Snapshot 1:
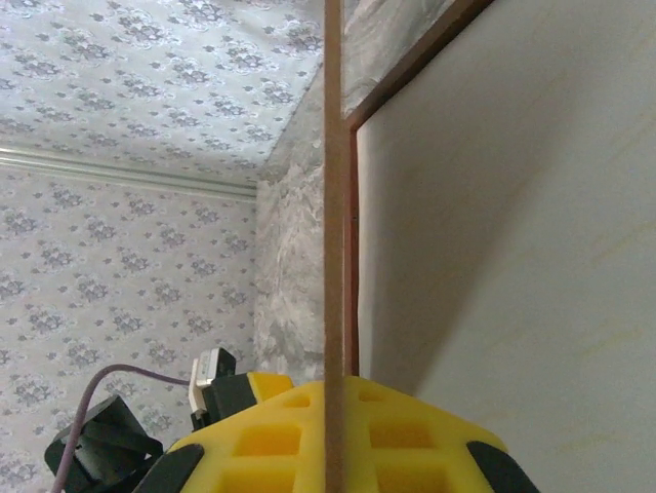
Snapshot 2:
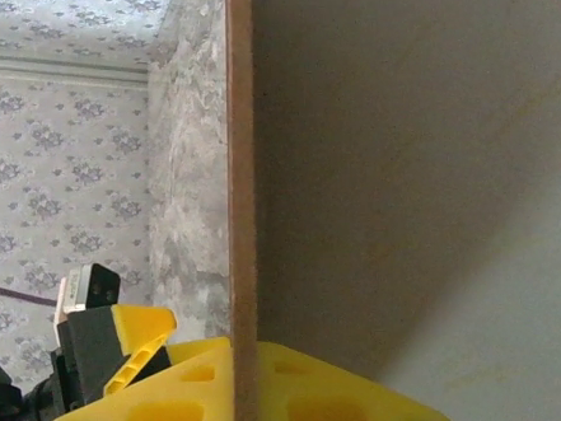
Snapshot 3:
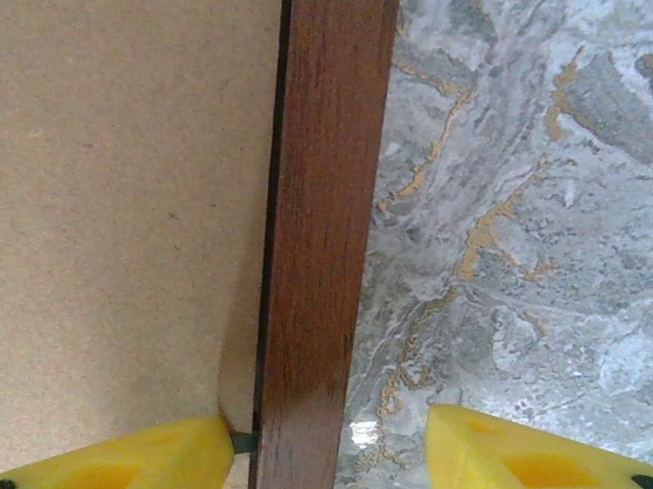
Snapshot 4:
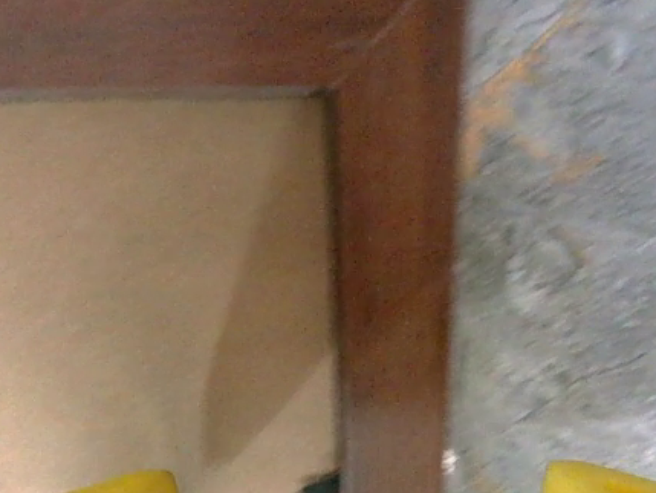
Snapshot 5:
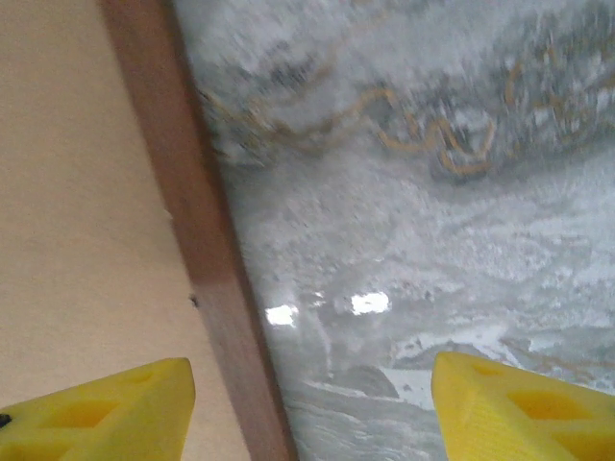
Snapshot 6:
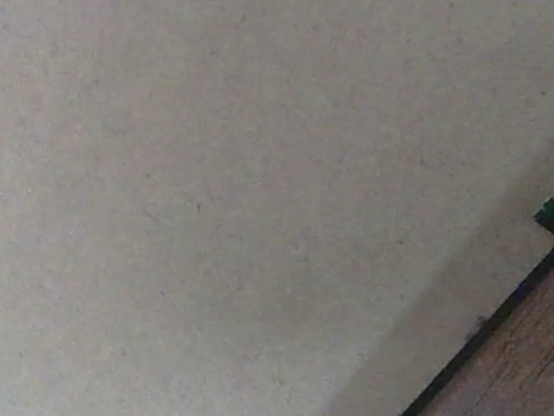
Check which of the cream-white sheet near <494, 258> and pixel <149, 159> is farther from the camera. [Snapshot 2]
Pixel <149, 159>.

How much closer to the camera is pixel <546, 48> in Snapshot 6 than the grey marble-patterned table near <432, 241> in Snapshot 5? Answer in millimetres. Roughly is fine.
34 mm.

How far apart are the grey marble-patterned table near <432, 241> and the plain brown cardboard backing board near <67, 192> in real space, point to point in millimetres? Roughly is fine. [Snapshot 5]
122 mm.

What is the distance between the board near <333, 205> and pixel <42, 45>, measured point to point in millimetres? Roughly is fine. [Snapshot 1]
633 mm.

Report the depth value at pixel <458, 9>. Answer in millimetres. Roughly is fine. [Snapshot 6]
102 mm.

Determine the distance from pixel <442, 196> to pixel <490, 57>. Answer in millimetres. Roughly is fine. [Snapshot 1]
92 mm.

